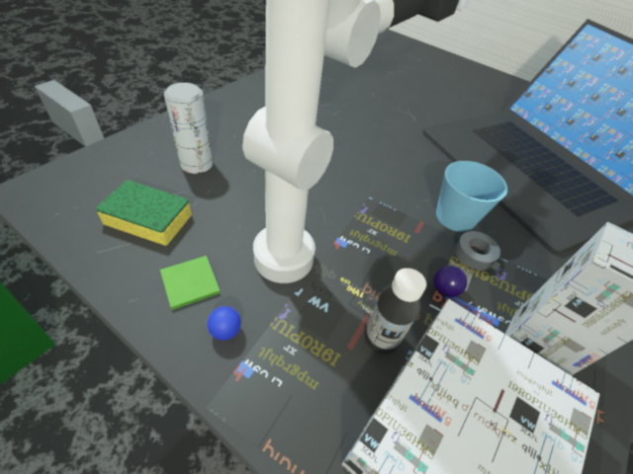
**From where this photo was taken, how far away is the ball at (450, 281)? Answer in centimetres.**
about 46.6 cm

**From where this photo was taken, how far away is the can at (189, 126)? Answer in centimetres.**
about 53.9 cm

**From where this photo was taken, how far away is the spot at pixel (220, 178)? Answer in centimetres.**
about 60.8 cm

